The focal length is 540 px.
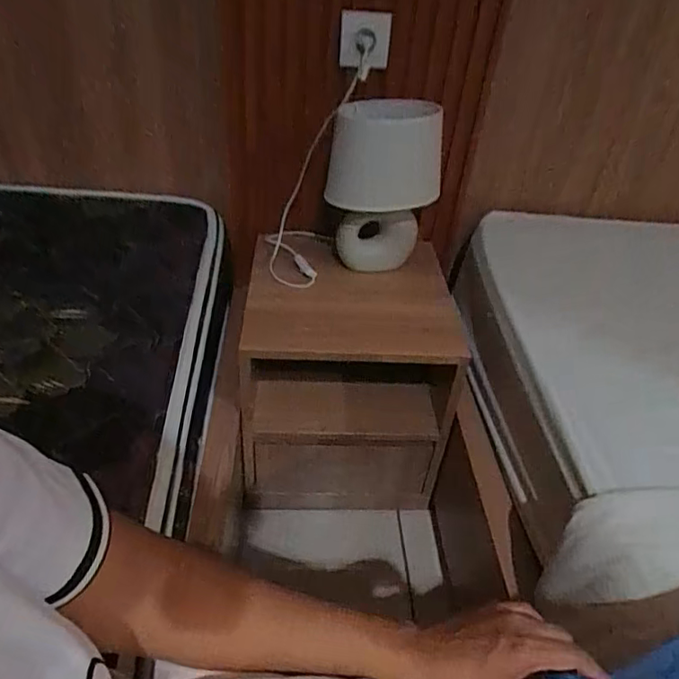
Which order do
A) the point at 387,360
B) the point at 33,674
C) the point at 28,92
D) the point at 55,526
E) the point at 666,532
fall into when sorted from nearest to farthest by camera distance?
the point at 33,674 → the point at 55,526 → the point at 666,532 → the point at 387,360 → the point at 28,92

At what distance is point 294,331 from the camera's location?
3.128 ft

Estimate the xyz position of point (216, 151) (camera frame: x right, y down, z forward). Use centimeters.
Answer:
(-27.3, -41.6, 119.6)

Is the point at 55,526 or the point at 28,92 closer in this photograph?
the point at 55,526

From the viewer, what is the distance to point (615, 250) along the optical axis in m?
1.209

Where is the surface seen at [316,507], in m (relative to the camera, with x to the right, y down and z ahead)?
(-0.049, 0.359, 1.158)

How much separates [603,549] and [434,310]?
512 mm

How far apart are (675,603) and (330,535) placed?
73.3cm

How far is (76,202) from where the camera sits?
3.532 ft

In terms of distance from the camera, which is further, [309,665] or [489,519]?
[489,519]

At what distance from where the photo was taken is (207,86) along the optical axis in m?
1.087

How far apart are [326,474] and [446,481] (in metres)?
0.242

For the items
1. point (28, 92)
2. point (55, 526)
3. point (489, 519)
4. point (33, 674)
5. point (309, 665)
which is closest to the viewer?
point (33, 674)

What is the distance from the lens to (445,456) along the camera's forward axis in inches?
42.07

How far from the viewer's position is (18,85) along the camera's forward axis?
1168mm

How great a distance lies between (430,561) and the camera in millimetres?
1112

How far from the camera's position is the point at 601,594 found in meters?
0.580

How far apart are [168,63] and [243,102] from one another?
17.0 centimetres

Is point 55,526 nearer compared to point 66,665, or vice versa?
point 66,665

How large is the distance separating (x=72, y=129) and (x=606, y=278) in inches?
50.47

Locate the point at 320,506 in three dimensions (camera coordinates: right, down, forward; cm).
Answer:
(-4.1, 35.7, 115.8)

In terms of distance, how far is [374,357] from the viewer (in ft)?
3.002

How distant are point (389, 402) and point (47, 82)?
1.000 meters
